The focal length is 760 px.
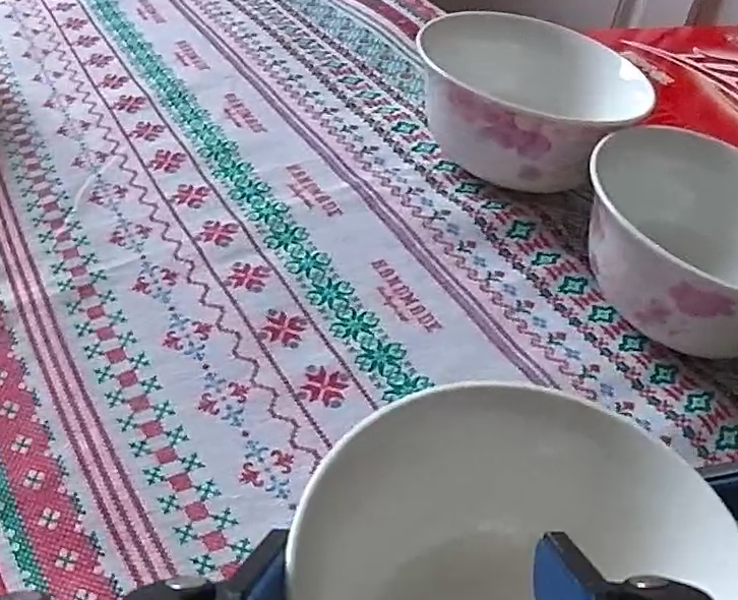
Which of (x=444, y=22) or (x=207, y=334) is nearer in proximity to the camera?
(x=207, y=334)

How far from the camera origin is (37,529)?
194 mm

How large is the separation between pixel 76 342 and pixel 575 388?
0.173 meters

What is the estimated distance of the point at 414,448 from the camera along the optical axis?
0.169m

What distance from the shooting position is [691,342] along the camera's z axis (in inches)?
10.07

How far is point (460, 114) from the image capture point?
0.305 metres

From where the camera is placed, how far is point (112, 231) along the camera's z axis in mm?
286

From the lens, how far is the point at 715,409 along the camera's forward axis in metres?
0.255

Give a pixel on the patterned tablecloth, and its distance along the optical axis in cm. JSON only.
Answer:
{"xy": [187, 253], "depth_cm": 28.2}

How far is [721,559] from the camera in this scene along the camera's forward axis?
0.154 metres

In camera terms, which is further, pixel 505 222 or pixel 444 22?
pixel 444 22

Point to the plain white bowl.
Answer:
[520, 558]

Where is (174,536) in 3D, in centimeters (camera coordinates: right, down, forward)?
(-5.5, 6.5, 19.9)

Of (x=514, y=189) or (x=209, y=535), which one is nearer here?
(x=209, y=535)

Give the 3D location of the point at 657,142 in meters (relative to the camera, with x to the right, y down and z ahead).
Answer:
(0.121, -0.069, 0.301)

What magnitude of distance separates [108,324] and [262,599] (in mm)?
161

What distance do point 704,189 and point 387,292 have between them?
149mm

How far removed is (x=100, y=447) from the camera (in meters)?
0.216

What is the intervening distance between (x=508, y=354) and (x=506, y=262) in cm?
5.1
